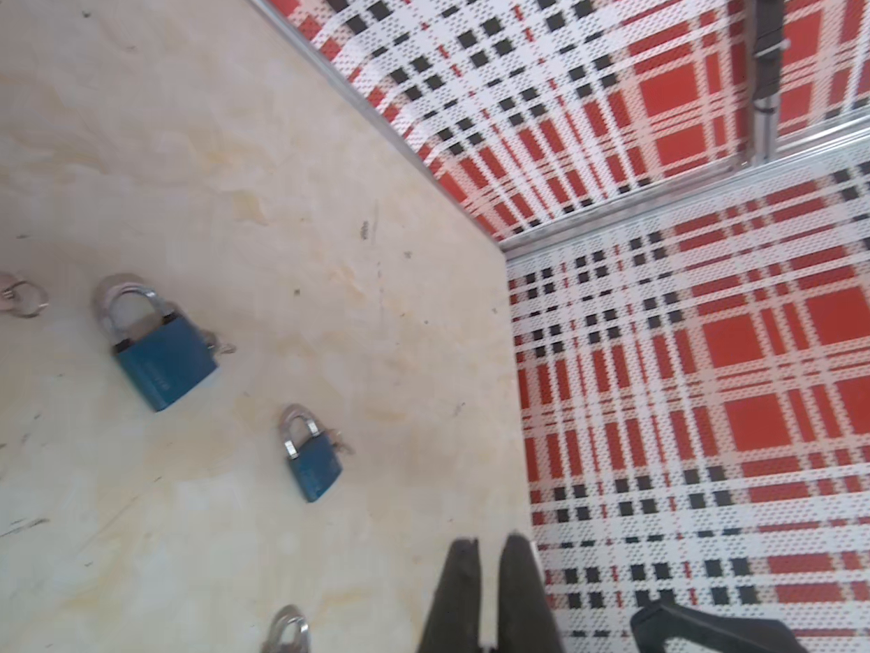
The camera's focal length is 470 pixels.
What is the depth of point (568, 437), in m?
0.784
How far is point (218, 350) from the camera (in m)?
0.327
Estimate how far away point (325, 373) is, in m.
0.410
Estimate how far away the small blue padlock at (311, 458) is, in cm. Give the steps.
Real size ≈ 5.7 cm
Edges: (280, 429), (335, 481)
Size in pixels = √((335 - 280)² + (481 - 429)²) = 76 px
Distance from the camera = focal length · real size / size in pixels = 470 · 5.7 / 76 = 35.2 cm
